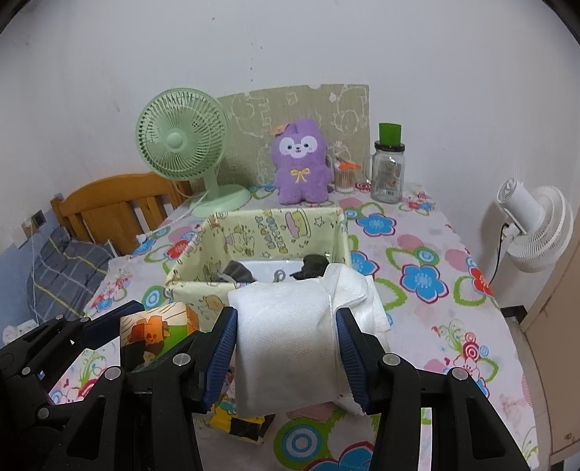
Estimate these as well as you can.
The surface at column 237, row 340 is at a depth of 10.8 centimeters.
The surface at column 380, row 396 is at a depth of 6.0 centimeters.
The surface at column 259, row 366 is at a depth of 10.2 centimeters.
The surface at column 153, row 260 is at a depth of 44.1 centimeters.
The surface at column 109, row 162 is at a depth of 70.7 centimeters.
